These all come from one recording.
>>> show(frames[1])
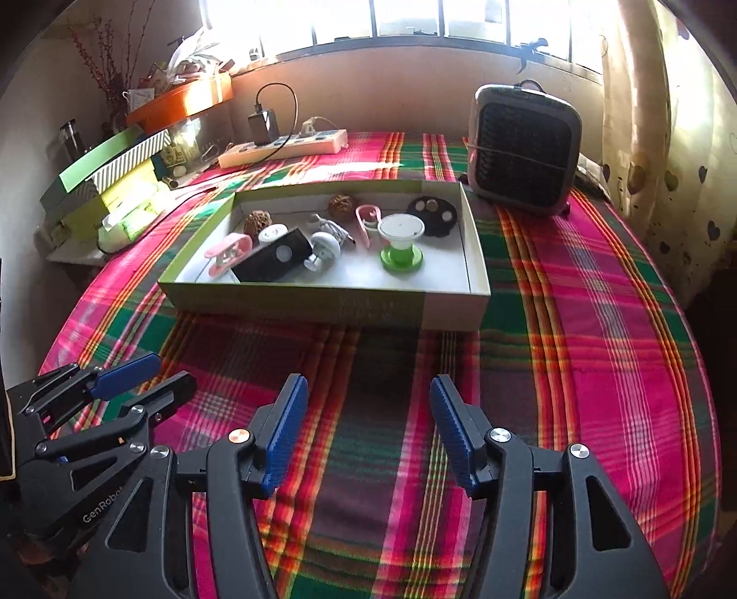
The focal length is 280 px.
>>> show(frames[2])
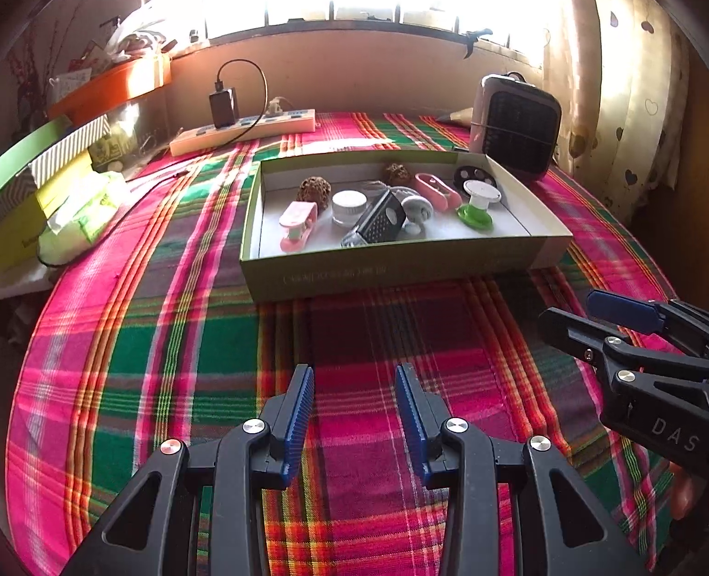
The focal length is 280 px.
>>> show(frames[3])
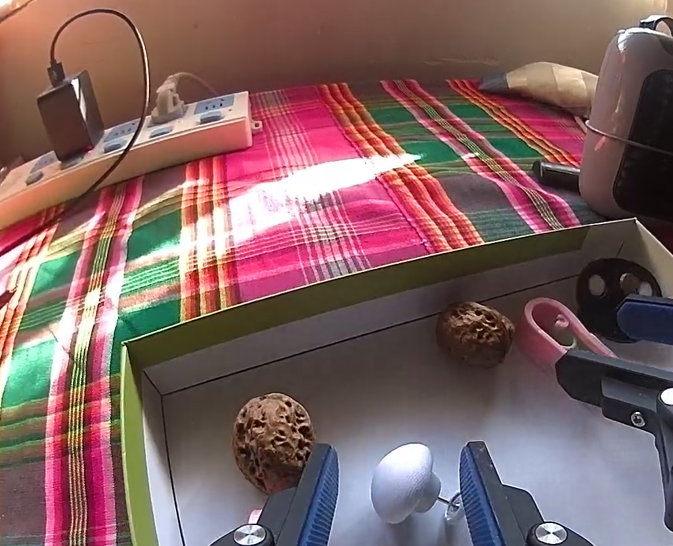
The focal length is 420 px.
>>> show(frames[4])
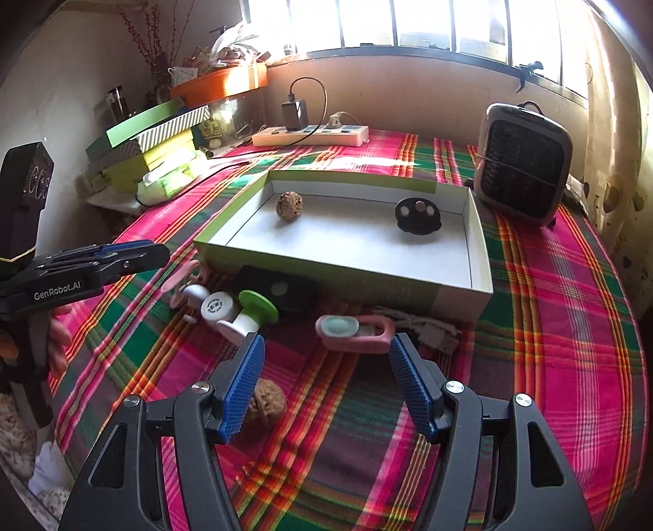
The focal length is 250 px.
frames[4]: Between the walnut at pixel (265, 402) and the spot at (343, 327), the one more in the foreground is the walnut at pixel (265, 402).
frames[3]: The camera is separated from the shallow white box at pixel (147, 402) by 136 mm.
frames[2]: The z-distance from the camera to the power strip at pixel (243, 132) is 378 mm.
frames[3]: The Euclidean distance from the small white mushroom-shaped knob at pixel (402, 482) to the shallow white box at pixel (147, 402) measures 94 mm.
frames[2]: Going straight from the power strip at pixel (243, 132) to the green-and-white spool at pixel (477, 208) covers 370 mm.
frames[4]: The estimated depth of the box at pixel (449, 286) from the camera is 142 mm.
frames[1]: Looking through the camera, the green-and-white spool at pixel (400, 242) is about 196 mm away.
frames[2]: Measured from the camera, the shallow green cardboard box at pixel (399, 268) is 164 mm away.
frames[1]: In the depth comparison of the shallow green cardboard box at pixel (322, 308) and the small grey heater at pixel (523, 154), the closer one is the shallow green cardboard box.
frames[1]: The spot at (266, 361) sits 173 mm from the camera.
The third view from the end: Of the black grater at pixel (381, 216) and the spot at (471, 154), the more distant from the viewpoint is the spot at (471, 154).
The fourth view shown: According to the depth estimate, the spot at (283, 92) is 575 mm from the camera.
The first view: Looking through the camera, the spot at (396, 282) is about 206 mm away.
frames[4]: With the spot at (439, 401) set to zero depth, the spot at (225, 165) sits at 371 mm.
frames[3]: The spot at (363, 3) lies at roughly 417 mm from the camera.
